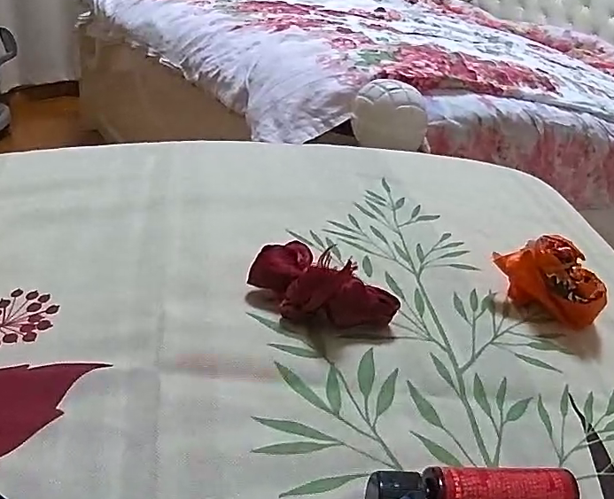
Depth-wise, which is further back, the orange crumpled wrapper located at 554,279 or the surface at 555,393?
The orange crumpled wrapper located at 554,279.
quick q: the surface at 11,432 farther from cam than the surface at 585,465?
No.
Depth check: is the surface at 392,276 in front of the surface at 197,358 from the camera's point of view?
No.
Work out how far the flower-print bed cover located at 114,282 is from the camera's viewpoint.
9.6 inches.
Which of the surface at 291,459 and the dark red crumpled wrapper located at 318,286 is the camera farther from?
The dark red crumpled wrapper located at 318,286.
